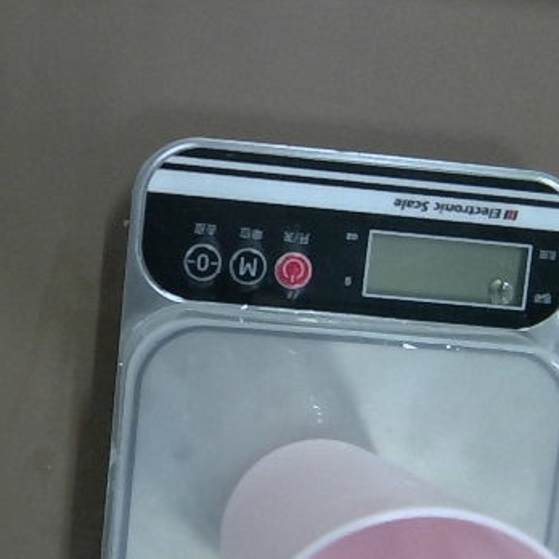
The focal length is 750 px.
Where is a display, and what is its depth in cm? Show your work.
Location: (447, 267)
Edges: (366, 262), (526, 278)
Size in pixels = √((526 - 366)² + (278 - 262)²) = 161 px
Actual size ≈ 5.4 cm
Distance = focal length × actual size / size in pixels = 750 × 5.4 / 161 = 25.2 cm
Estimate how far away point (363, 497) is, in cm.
18.2
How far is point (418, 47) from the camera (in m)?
0.254
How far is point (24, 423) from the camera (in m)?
0.260
